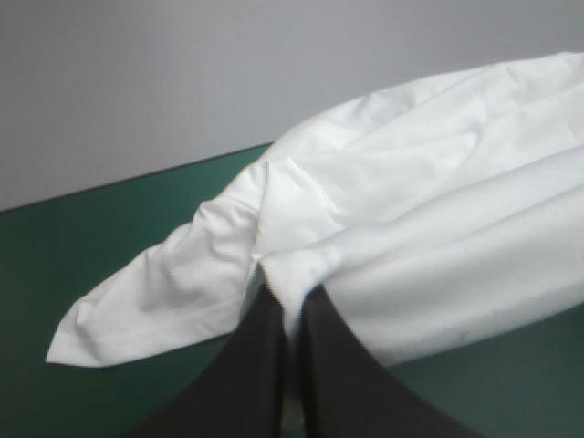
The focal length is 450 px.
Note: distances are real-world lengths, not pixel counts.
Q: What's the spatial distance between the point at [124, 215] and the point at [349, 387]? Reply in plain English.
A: 13.5 inches or so.
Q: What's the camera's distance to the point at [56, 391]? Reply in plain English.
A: Around 12.4 inches.
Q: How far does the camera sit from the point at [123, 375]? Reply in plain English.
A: I'd estimate 12.6 inches.
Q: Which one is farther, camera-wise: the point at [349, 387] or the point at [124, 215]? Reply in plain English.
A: The point at [124, 215] is more distant.
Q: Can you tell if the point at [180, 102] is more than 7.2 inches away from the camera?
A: Yep.
